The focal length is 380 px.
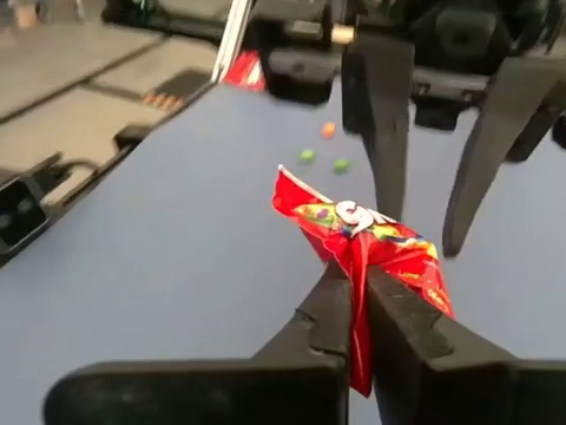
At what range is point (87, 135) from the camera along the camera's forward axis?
196.5 centimetres

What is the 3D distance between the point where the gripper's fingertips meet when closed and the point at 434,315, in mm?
36

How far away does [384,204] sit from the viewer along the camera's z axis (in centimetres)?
13.9

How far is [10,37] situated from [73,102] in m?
1.156

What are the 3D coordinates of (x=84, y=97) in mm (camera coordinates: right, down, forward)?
(-1099, -641, 2250)

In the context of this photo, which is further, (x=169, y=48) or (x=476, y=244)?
(x=169, y=48)

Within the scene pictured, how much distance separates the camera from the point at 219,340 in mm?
248

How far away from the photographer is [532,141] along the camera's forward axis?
0.151 meters

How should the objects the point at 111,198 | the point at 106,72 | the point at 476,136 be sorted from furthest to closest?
the point at 106,72 > the point at 111,198 > the point at 476,136

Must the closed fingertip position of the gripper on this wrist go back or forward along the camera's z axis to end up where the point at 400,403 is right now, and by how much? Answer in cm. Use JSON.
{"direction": "back", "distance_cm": 3.8}

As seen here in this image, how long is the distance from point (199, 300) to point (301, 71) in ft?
0.551

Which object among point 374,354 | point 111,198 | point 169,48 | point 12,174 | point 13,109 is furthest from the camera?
point 169,48

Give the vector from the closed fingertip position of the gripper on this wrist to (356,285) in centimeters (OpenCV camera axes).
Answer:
(-0.4, -0.1, -1.3)

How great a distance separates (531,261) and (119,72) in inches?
106.08

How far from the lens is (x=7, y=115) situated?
2088 mm

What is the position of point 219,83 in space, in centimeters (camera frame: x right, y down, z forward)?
(-8.2, -17.1, 51.7)

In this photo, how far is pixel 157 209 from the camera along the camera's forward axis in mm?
337

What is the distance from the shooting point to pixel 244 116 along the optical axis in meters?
0.456

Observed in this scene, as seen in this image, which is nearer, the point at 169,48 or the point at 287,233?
the point at 287,233

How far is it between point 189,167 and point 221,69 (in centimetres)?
21.0

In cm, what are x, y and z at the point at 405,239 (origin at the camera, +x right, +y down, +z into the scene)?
(3.6, 0.8, 10.9)

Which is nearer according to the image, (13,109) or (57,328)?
(57,328)

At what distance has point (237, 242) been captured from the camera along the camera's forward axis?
1.015 feet

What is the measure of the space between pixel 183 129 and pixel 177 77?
2.250 metres

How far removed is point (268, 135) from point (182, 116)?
10.5cm

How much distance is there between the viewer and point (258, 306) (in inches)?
10.47

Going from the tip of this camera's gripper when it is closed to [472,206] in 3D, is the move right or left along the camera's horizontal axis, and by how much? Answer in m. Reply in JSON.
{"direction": "right", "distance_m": 0.047}
